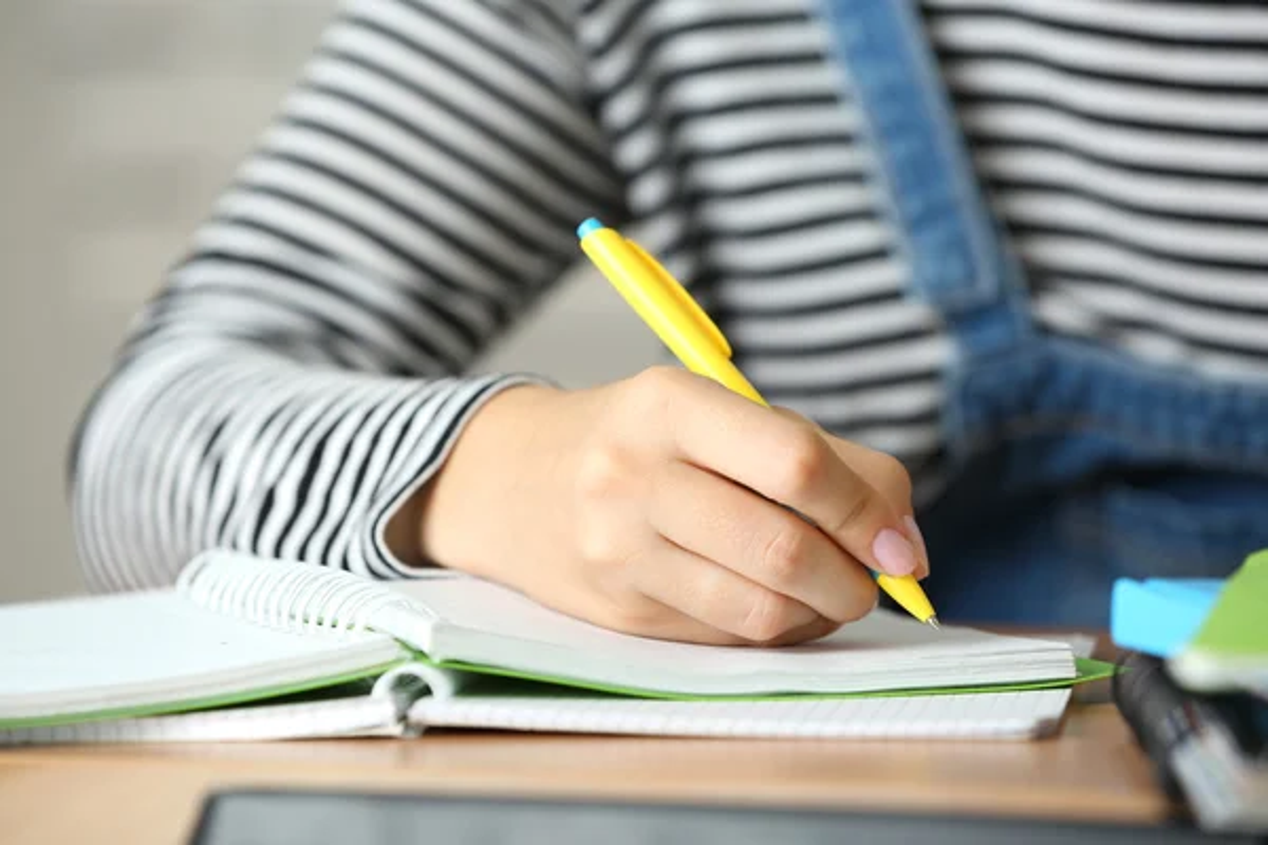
Q: Width across the yellow pen, please. Tell me briefly.
A: To grasp the yellow pen, the gripper must open about 0.5 in.
